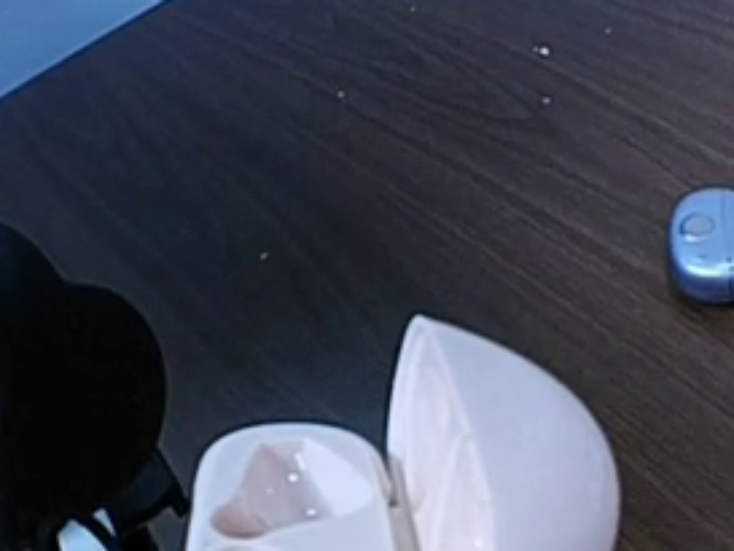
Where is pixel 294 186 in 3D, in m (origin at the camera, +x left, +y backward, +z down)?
(0.045, -0.560, -0.055)

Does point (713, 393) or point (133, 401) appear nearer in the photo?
point (133, 401)

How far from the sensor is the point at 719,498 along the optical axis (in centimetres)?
35.2

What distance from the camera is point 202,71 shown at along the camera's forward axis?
27.05 inches

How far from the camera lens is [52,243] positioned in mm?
578

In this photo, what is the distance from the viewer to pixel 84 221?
1.924 ft

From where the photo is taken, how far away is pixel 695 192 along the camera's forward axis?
0.47 m

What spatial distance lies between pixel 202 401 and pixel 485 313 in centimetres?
14.8

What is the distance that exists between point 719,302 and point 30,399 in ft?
1.09

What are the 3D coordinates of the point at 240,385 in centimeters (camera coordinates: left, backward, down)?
(6.3, -45.8, 5.6)

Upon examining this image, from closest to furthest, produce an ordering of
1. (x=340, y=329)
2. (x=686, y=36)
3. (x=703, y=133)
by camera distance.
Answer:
(x=340, y=329) → (x=703, y=133) → (x=686, y=36)

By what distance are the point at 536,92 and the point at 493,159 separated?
6.6cm

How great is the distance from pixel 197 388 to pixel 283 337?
0.170 ft

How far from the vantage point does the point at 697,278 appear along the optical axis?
1.343ft

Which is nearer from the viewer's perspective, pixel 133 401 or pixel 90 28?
pixel 133 401

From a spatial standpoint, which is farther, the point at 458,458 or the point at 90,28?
the point at 90,28

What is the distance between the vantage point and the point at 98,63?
741 mm

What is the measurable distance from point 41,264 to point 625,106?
1.398 feet

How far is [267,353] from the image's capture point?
0.47 meters

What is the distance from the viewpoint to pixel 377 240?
509mm

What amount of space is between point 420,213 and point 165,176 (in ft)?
0.62

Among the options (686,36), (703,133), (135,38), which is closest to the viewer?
(703,133)

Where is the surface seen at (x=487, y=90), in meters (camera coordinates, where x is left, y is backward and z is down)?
(-0.079, -0.581, -0.119)
